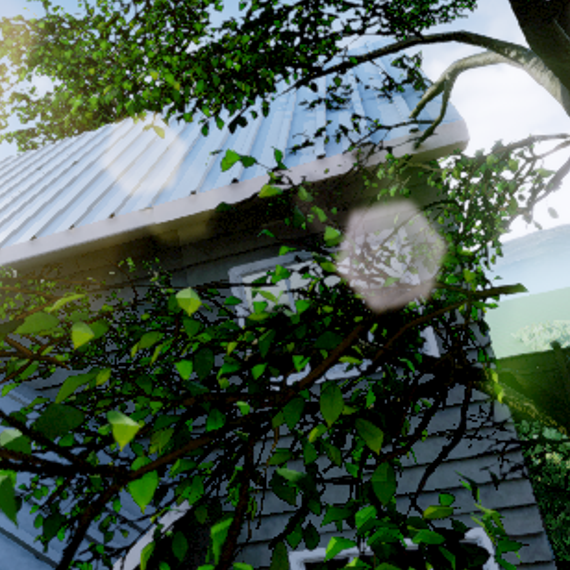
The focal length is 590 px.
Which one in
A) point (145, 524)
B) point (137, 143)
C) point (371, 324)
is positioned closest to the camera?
point (371, 324)

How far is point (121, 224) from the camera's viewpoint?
6.34 meters

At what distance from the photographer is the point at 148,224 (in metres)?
6.28

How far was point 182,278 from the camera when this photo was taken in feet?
22.5

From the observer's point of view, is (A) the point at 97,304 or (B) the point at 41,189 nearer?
(A) the point at 97,304

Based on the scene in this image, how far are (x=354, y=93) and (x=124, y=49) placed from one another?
43.8 ft

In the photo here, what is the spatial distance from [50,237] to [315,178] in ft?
10.0

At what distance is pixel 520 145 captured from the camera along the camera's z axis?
3.50 metres

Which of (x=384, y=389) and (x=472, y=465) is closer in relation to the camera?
(x=384, y=389)

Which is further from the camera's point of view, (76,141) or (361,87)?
(76,141)

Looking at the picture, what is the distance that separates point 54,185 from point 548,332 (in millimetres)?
31999

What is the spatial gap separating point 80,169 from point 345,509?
875 centimetres

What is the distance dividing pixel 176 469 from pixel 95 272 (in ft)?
19.3

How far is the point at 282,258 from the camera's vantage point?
660 centimetres

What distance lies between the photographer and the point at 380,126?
566 cm

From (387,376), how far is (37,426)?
1.21m

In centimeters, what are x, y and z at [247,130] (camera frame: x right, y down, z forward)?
(-54, -220, 800)

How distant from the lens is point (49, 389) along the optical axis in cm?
722

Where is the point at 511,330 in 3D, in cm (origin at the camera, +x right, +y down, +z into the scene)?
(1612, 277, 4456)

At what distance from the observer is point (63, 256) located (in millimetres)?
6967

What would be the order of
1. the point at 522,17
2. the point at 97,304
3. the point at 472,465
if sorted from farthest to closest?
1. the point at 97,304
2. the point at 472,465
3. the point at 522,17

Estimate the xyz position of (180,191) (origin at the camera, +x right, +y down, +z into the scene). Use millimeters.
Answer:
(-1171, -1077, 6422)

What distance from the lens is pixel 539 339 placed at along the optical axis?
111 ft
